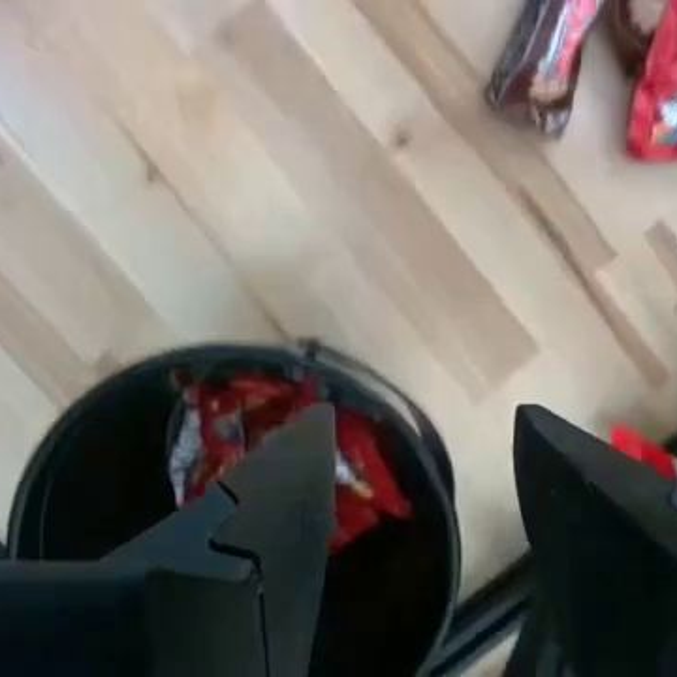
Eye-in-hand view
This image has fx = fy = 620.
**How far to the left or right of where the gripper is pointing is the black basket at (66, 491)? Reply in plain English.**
It comes to 0.12 m left.

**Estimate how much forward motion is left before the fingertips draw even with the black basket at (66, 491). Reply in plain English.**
Around 0.08 m to go.

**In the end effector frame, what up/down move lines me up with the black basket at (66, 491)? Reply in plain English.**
Around 0.07 m down, I think.

